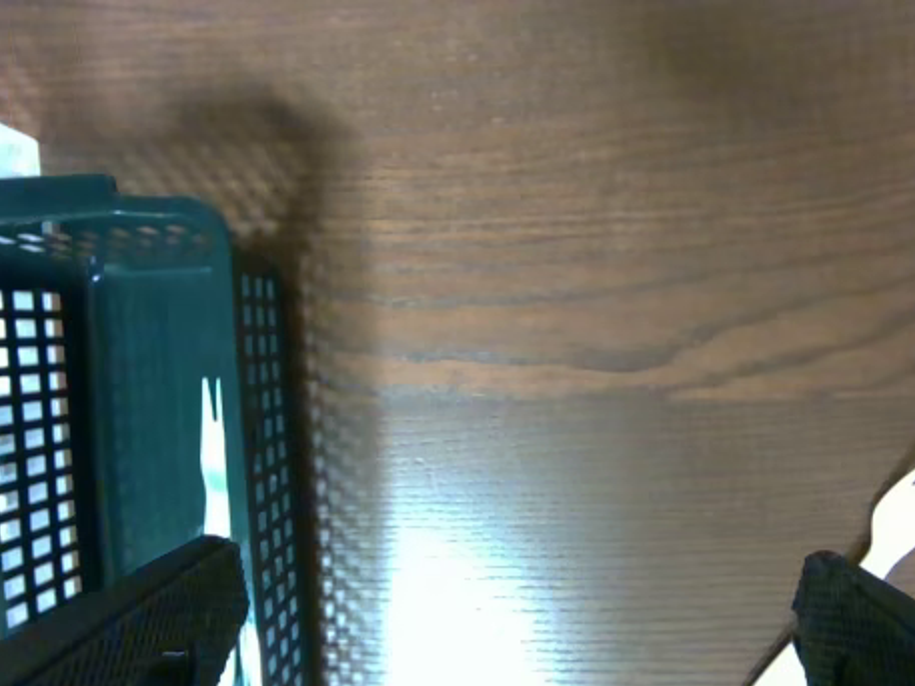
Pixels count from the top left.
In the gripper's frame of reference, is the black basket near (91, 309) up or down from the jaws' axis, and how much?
down 3.9 cm
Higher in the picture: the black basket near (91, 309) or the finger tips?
the black basket near (91, 309)
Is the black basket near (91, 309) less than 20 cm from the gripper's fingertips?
no
